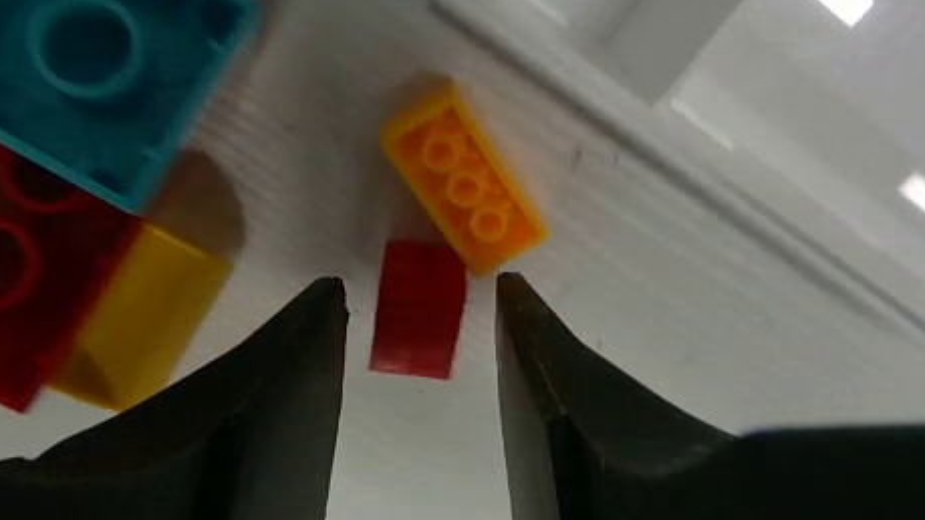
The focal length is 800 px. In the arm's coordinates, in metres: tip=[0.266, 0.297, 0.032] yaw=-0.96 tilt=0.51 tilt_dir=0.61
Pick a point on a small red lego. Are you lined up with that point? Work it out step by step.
Small red lego: pixel (424, 275)
Going straight down, the gripper lands at: (419, 292)
Offset right in the picture ≈ 0.001 m
Offset up in the picture ≈ 0.003 m
Picture right, in the arm's axes = (cos(yaw), sin(yaw)) = (cos(-0.96), sin(-0.96)) = (0.574, -0.819)
Picture up, in the arm's axes = (-sin(yaw), cos(yaw)) = (0.819, 0.574)
Move = offset right * picture right + offset up * picture up = 0.001 * (0.574, -0.819) + 0.003 * (0.819, 0.574) = (0.003, 0.001) m
Goal = tip + move = (0.266, 0.297) + (0.003, 0.001) = (0.269, 0.298) m
Distance to move = sqrt(0.003^2 + 0.001^2) = 0.003 m
Lined up (within 0.02 m)? 0.003 < 0.02, so yes
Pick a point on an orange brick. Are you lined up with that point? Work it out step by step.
Orange brick: pixel (436, 144)
Going straight down, the gripper lands at: (419, 292)
Offset right in the picture ≈ 0.004 m
Offset up in the picture ≈ 0.029 m
Picture right, in the arm's axes = (cos(yaw), sin(yaw)) = (cos(-0.96), sin(-0.96)) = (0.574, -0.819)
Picture up, in the arm's axes = (-sin(yaw), cos(yaw)) = (0.819, 0.574)
Move = offset right * picture right + offset up * picture up = 0.004 * (0.574, -0.819) + 0.029 * (0.819, 0.574) = (0.026, 0.013) m
Goal = tip + move = (0.266, 0.297) + (0.026, 0.013) = (0.292, 0.310) m
Distance to move = sqrt(0.026^2 + 0.013^2) = 0.029 m
Lined up (within 0.02 m)? 0.029 >= 0.02, so no
